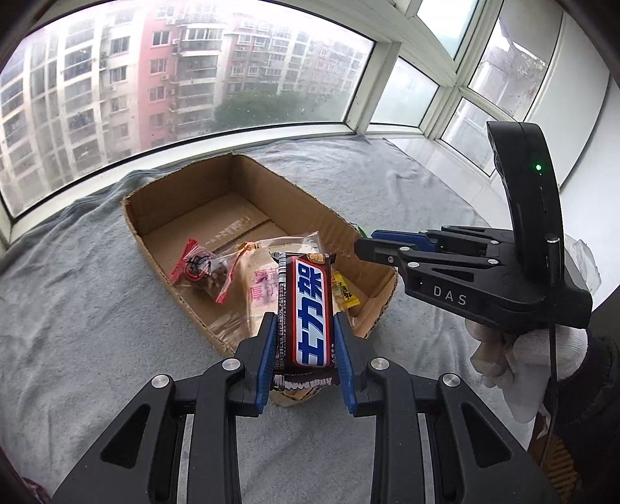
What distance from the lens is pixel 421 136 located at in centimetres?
97.9

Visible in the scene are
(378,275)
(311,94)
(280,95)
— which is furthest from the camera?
(311,94)

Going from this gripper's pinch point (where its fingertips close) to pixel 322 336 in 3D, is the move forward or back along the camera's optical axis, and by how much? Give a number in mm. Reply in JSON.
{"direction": "back", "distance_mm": 26}

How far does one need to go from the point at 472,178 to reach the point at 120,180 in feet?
4.01

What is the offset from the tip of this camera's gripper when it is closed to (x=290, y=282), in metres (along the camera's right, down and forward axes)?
(-0.007, -0.023, -0.017)

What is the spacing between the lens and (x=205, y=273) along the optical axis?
0.20 m

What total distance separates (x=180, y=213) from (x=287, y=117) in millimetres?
358

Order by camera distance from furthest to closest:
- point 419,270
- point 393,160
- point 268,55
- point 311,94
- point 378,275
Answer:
point 393,160
point 311,94
point 268,55
point 378,275
point 419,270

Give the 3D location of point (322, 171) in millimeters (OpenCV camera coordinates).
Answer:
(31, -165, 431)

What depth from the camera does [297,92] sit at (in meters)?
0.44

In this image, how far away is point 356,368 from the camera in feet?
0.24

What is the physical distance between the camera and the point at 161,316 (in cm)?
19.2

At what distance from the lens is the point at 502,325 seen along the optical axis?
0.08 m

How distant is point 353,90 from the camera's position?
0.54 meters

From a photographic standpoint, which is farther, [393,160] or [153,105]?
[393,160]

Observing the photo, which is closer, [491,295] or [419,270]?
[491,295]

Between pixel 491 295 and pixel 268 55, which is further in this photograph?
pixel 268 55

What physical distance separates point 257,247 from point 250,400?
0.547ft

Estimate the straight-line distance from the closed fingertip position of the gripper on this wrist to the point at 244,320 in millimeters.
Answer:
101

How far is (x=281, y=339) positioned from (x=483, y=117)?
54.80 inches

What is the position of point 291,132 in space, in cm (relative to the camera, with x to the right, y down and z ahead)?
(-3.1, -28.3, 48.6)

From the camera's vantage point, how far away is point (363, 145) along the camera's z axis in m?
0.59

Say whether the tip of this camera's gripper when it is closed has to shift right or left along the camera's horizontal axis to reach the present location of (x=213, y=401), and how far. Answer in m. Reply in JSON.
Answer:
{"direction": "left", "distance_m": 0.027}

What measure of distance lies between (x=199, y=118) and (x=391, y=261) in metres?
0.39

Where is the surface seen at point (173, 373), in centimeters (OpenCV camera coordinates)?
(-11.3, 9.8, 16.4)

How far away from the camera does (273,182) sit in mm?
278

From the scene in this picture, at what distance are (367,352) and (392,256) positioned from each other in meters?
0.09
